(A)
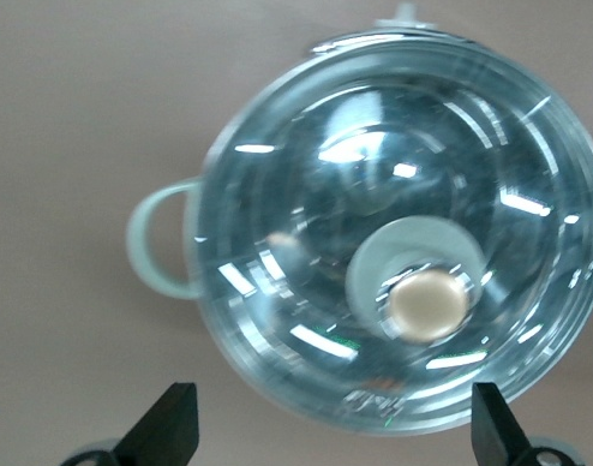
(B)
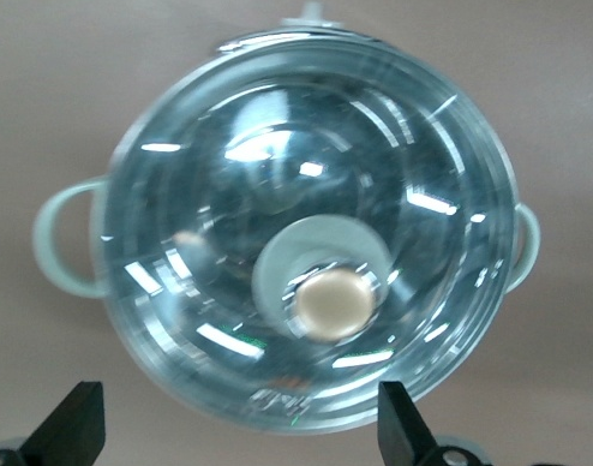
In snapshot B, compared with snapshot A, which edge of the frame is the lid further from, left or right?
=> Right
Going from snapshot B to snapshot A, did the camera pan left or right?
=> Left
